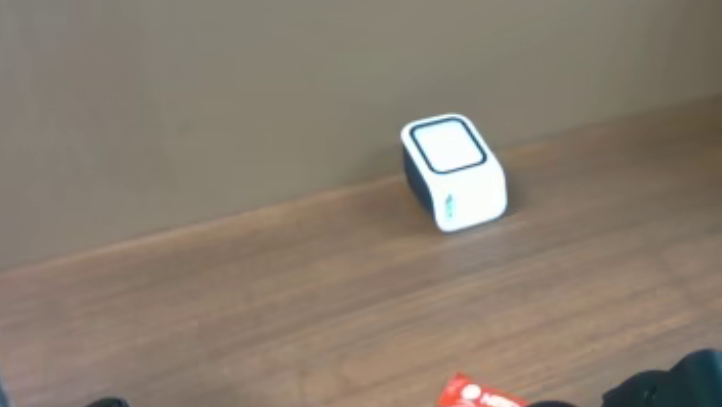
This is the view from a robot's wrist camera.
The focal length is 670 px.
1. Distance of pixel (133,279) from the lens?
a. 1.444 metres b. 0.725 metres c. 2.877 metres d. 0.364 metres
b. 0.725 metres
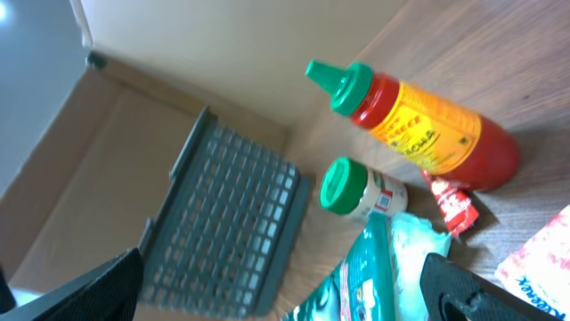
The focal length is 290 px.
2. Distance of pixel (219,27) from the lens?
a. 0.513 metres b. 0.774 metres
b. 0.774 metres
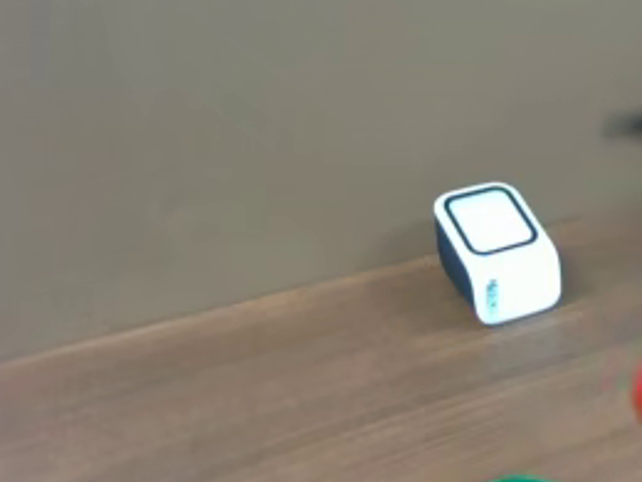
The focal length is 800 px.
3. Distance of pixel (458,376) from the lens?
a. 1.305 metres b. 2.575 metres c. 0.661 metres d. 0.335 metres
c. 0.661 metres
